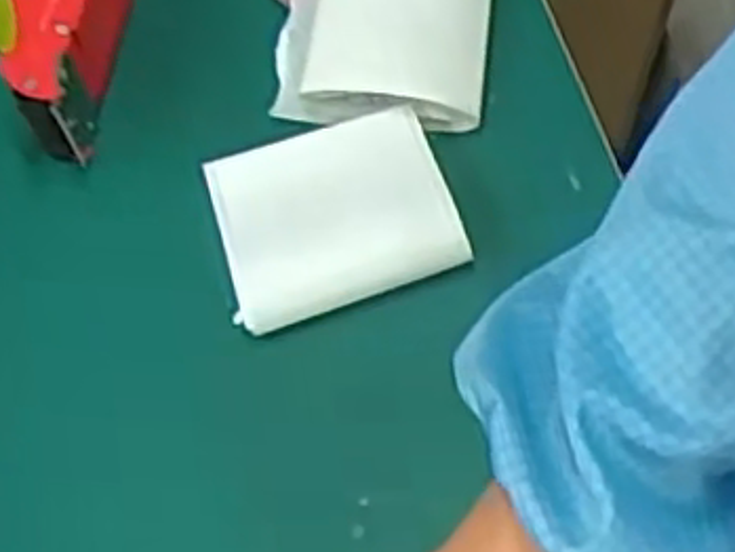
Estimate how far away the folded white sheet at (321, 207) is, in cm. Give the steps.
Opposite edges: (223, 252), (447, 183)
True size ≈ 11.9 cm
Size in pixels = √((447 - 223)² + (252 - 183)²) = 234 px
Focal length ≈ 1300 px
Depth = focal length × true size / size in pixels = 1300 × 11.9 / 234 = 66.1 cm
